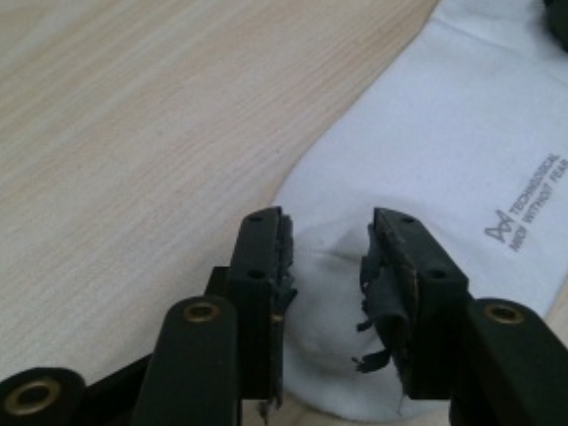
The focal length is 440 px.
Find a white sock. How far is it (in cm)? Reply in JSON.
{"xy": [492, 134], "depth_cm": 14.9}
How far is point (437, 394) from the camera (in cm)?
7.7
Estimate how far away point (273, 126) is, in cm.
14.3
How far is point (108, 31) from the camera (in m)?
0.153
